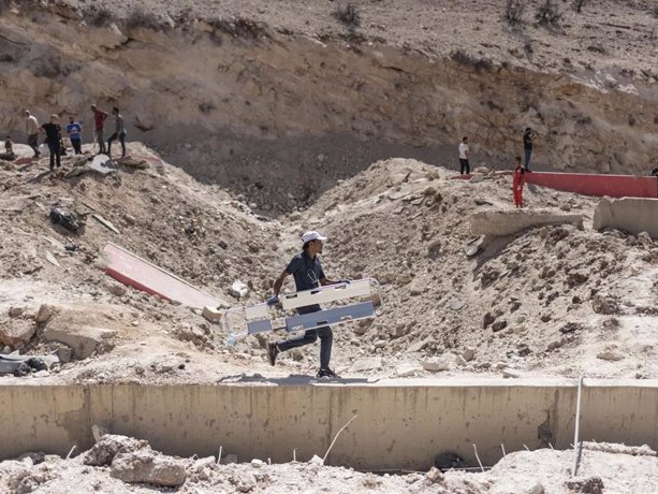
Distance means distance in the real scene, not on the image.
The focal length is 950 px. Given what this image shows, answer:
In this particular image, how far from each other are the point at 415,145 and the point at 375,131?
1055mm

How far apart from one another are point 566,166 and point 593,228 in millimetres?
10465

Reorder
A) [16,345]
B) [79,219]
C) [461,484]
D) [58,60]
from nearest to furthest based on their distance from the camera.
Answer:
1. [461,484]
2. [16,345]
3. [79,219]
4. [58,60]

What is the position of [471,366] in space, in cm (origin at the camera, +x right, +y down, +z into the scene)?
(136, 114, 904)

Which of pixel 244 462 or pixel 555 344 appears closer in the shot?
pixel 244 462

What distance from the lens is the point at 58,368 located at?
8.05 metres

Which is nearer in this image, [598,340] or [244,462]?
[244,462]

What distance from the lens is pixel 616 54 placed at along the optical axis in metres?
25.5

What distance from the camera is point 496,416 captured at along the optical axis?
736cm

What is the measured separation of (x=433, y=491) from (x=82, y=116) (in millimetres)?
16487

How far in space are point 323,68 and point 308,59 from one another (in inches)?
16.6

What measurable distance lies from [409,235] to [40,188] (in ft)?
19.6

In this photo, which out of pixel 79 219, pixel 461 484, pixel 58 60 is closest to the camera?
pixel 461 484

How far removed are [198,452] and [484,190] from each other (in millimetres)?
9821

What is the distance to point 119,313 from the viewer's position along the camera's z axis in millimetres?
9865

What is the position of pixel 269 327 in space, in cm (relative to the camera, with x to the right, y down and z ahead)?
(-48, 66, 775)

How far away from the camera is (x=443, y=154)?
73.8 ft

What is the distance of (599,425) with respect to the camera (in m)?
7.38

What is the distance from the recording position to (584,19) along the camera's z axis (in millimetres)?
28097

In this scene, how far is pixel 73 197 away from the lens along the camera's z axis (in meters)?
14.8

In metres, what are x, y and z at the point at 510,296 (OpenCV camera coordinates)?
(2.32, 0.64, 12.11)

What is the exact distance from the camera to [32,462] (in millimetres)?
6982

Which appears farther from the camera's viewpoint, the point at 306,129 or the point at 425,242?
the point at 306,129
